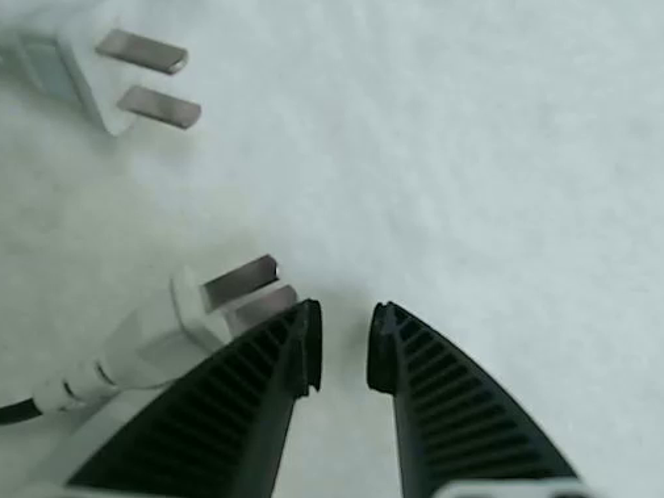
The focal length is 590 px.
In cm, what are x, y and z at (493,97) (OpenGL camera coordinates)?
(3.9, 3.6, -14.1)

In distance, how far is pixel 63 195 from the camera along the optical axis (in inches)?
5.76

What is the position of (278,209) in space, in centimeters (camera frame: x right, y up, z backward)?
(-1.3, 1.0, -14.5)

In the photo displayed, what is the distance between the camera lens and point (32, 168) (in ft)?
0.48

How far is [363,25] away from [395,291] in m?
0.06

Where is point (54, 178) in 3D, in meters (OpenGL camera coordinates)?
(-0.066, 0.017, -0.146)

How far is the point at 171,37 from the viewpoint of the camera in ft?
0.46

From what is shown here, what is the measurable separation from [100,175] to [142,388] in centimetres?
5.2

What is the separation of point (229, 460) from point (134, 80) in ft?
0.29

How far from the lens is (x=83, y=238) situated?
0.484 ft

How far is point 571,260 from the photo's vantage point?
145 mm

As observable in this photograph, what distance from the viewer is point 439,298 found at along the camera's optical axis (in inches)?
5.79

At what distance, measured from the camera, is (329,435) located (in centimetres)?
15.0

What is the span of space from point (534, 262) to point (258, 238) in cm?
6.8

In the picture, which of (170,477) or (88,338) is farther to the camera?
(88,338)

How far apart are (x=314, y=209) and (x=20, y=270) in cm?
7.4

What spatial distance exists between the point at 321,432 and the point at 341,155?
0.231 feet

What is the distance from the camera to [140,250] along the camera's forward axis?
0.15 metres

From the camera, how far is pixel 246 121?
14.2 centimetres

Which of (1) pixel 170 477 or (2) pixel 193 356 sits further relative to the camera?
(2) pixel 193 356
